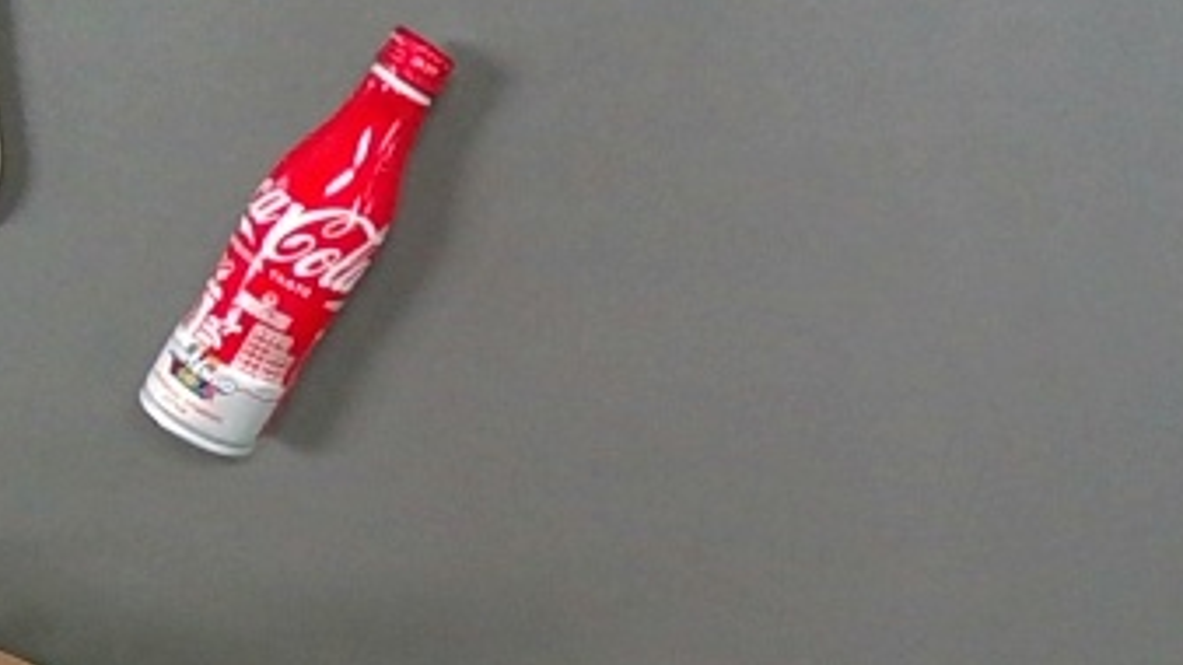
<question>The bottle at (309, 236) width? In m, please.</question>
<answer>0.050 metres, roughly.</answer>
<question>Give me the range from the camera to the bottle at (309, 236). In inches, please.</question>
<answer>I'd estimate 20.7 inches.</answer>
